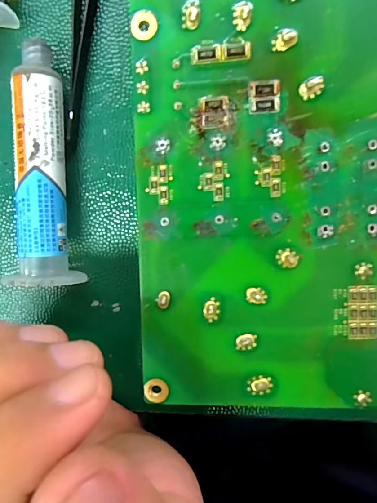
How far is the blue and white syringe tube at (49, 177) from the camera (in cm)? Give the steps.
Edge pixels: (41, 39), (41, 287)
Physical span ≈ 9.4 cm
Apparent span = 287 − 39 = 248 px
Focal length ≈ 340 px
Depth = focal length × physical span ÷ apparent span = 340 × 9.4 ÷ 248 = 12.9 cm
